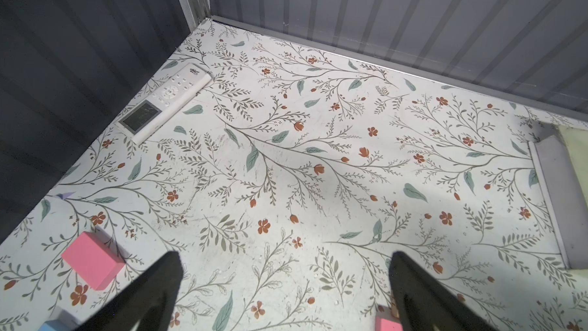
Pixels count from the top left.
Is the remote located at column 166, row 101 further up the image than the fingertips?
yes

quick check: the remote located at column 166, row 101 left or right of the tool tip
left

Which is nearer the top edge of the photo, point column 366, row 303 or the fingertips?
the fingertips

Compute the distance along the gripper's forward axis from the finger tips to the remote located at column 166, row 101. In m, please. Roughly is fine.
0.27

